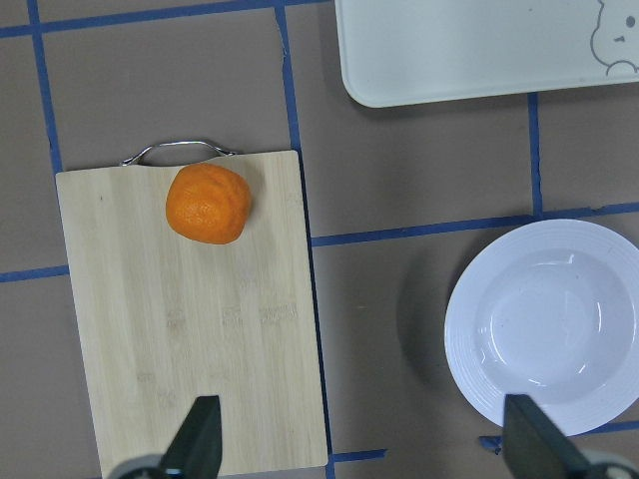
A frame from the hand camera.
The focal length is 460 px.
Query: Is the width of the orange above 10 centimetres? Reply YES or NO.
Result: NO
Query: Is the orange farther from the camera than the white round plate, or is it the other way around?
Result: white round plate
